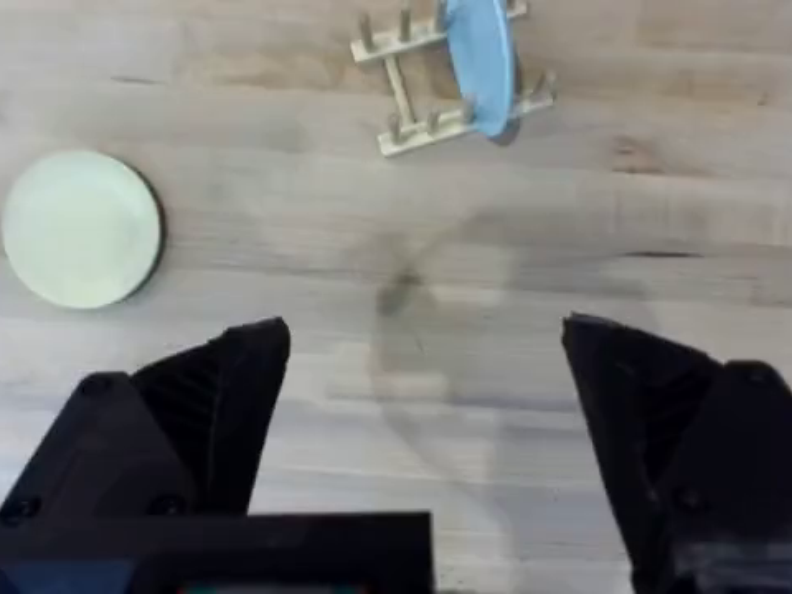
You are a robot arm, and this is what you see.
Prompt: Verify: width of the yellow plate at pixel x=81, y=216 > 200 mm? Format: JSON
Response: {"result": false}

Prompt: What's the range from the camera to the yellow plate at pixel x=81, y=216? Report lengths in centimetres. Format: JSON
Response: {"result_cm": 44}

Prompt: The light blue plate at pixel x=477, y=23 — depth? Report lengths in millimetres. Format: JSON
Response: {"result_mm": 355}

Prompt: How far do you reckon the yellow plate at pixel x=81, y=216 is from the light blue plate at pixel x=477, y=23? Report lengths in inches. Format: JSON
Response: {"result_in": 12}

